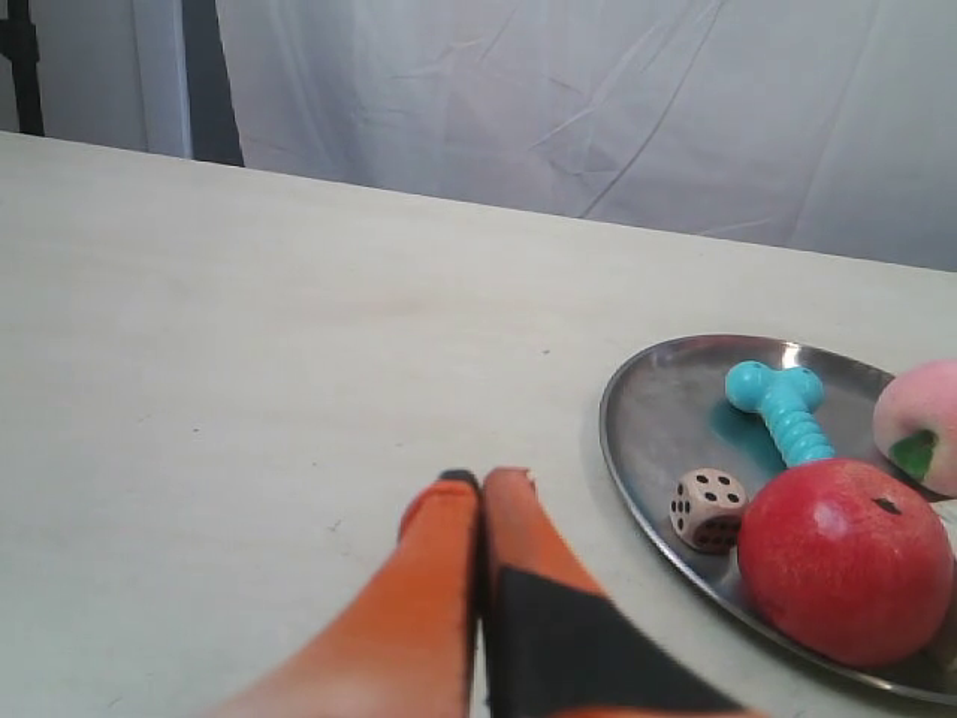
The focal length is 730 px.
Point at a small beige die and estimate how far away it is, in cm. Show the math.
Location: (709, 500)
Edges: (695, 549), (718, 470)
Size in the image = √((718 − 695)² + (549 − 470)²) = 82 px
Real size ≈ 4.0 cm
Distance = focal length × real size ÷ size in the image = 730 × 4.0 ÷ 82 = 35.6 cm
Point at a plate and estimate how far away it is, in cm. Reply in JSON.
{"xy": [669, 422], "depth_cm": 44.7}
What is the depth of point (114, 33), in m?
0.986
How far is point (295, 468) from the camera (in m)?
0.373
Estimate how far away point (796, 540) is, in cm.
30.0
